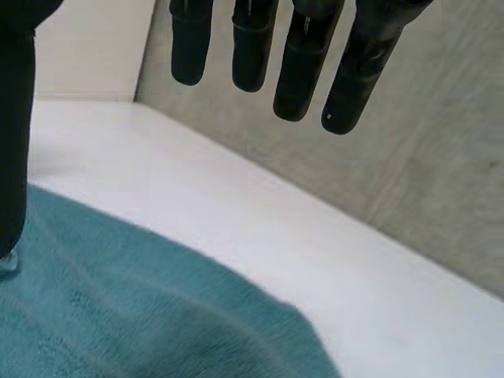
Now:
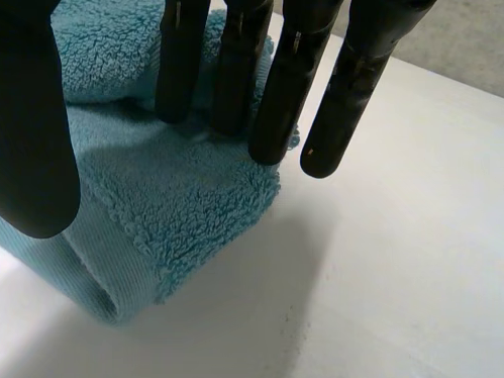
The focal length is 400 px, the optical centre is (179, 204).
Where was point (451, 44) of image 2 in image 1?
out of view
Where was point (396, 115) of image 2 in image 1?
out of view
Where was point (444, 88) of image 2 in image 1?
out of view
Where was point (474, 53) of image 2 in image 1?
out of view
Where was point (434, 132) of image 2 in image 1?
out of view
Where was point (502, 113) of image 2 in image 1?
out of view
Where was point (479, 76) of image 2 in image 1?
out of view
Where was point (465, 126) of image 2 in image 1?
out of view
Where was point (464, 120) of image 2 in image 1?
out of view
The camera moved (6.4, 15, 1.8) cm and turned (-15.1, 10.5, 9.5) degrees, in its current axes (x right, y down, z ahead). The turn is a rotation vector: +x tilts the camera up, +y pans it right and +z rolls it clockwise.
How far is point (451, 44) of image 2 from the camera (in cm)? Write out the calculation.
Match in image 1: out of view, so can't triangulate
Estimated depth ≈ 53.1 cm
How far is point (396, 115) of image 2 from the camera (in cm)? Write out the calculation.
Match in image 1: out of view, so can't triangulate
Estimated depth ≈ 43.3 cm
